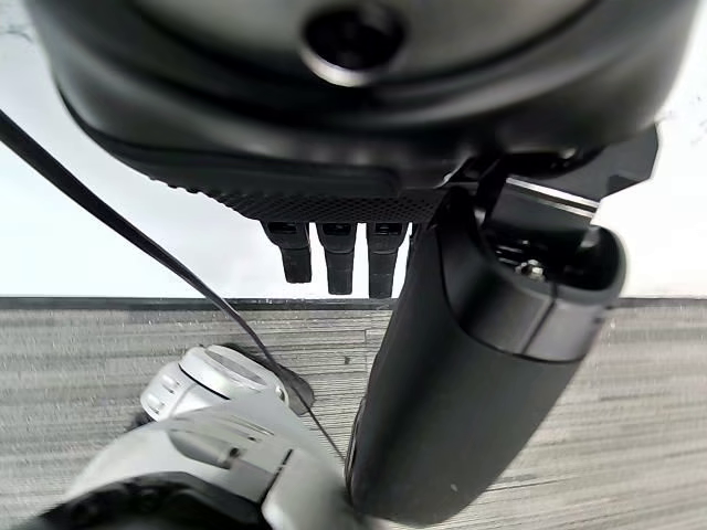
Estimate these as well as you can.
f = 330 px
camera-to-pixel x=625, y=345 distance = 0.788 m
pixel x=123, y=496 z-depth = 0.076 m
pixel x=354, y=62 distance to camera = 0.042 m
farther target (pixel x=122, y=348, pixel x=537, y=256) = Pixel x=122, y=348
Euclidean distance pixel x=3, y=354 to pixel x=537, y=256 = 0.724 m
